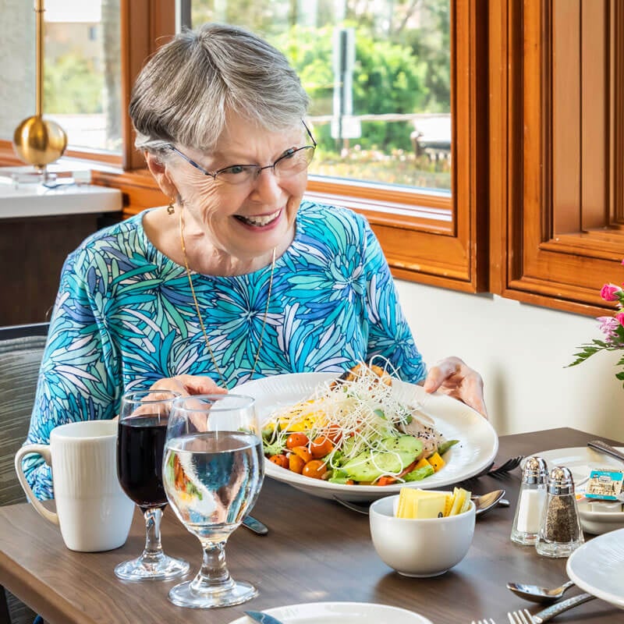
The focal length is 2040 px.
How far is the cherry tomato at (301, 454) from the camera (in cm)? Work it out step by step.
Endpoints: (295, 446), (311, 460)
True size ≈ 2.0 cm
Apparent size = √((311 − 295)² + (460 − 446)²) = 21 px
Depth = focal length × true size / apparent size = 2040 × 2.0 / 21 = 194.3 cm
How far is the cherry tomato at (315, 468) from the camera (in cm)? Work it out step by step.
Endpoints: (302, 469), (326, 469)
True size ≈ 2.3 cm
Apparent size = 326 − 302 = 24 px
Depth = focal length × true size / apparent size = 2040 × 2.3 / 24 = 195.5 cm
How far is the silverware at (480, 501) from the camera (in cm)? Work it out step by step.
Endpoints: (347, 509), (506, 501)
True size ≈ 14.3 cm
Apparent size = √((506 − 347)² + (509 − 501)²) = 159 px
Depth = focal length × true size / apparent size = 2040 × 14.3 / 159 = 183.5 cm
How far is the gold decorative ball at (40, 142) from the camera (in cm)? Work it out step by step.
Endpoints: (12, 142), (67, 142)
True size ≈ 11.4 cm
Apparent size = 67 − 12 = 55 px
Depth = focal length × true size / apparent size = 2040 × 11.4 / 55 = 422.8 cm
